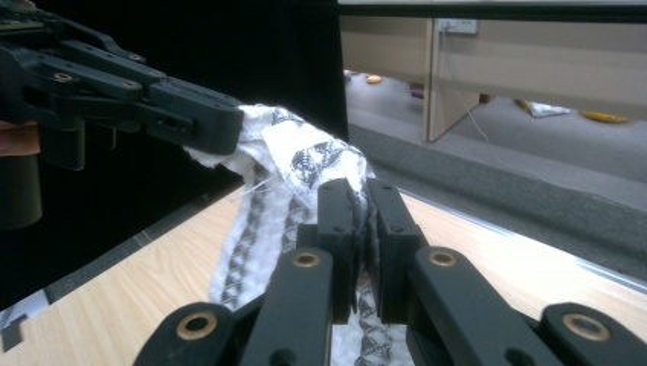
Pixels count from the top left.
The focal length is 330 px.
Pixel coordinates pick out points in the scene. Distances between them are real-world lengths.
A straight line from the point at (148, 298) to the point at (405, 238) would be forty-eight centimetres long.
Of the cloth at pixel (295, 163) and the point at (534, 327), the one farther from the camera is the cloth at pixel (295, 163).
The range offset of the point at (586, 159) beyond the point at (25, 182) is one hundred thirty-two centimetres.
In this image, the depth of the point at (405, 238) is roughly eight centimetres.
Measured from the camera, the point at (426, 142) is one hundred seventy-nine centimetres away.
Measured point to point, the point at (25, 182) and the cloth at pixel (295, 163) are eighteen centimetres apart.
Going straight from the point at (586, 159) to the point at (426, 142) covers seventy-two centimetres.
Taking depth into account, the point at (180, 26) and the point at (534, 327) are one hundred twenty-six centimetres apart.
